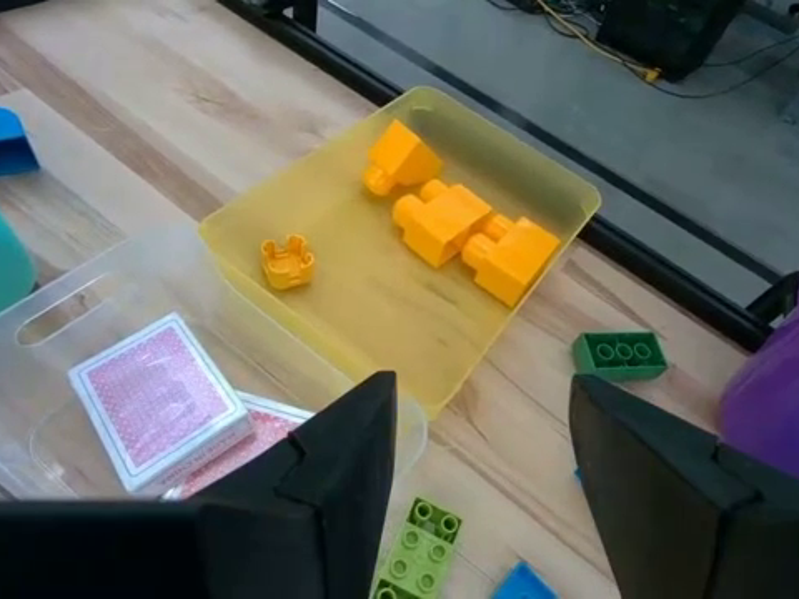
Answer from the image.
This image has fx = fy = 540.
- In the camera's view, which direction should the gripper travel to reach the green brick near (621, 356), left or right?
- right
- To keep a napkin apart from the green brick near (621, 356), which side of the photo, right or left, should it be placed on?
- left
